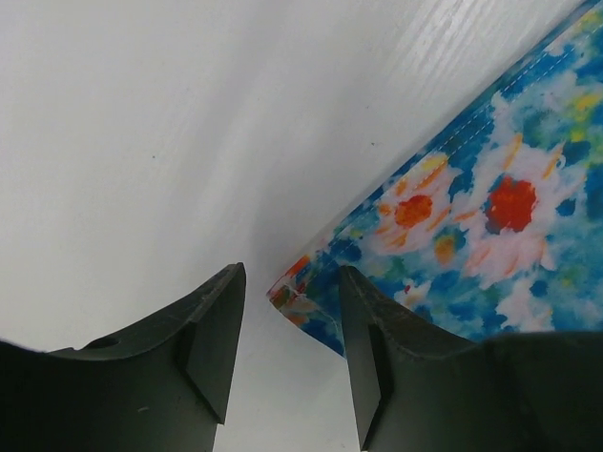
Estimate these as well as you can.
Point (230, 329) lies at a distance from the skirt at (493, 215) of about 102 mm.
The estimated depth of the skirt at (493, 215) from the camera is 134 mm.
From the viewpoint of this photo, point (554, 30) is 118 mm away.
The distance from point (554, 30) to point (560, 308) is 98 mm.
